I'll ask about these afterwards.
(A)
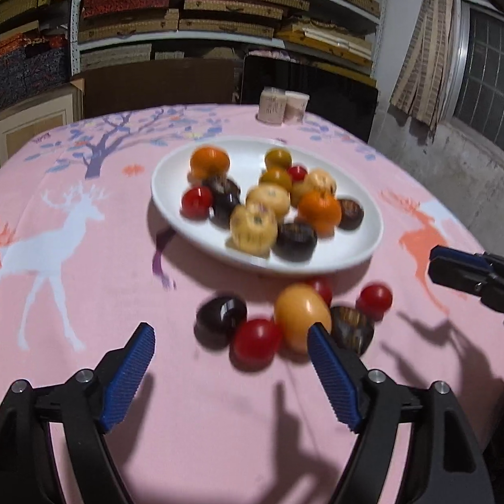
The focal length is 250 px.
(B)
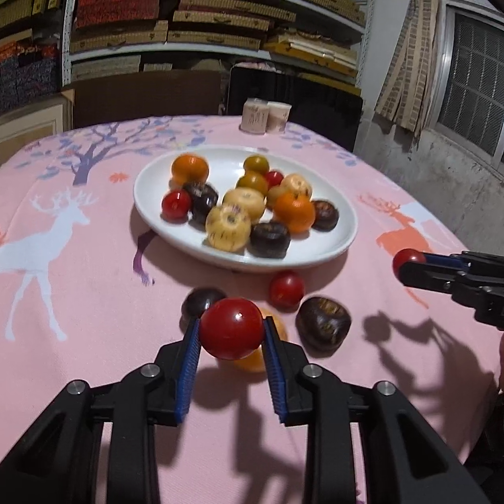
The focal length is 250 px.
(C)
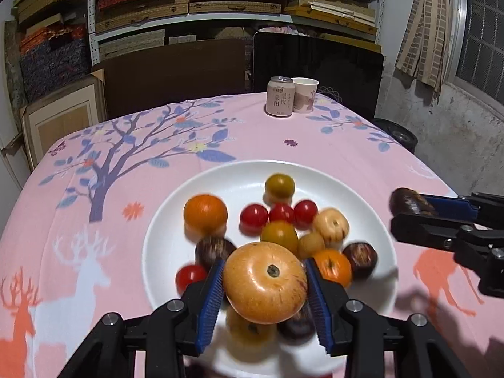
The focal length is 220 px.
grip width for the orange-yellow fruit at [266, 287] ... 4.1 cm
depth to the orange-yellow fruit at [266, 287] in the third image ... 9.6 cm
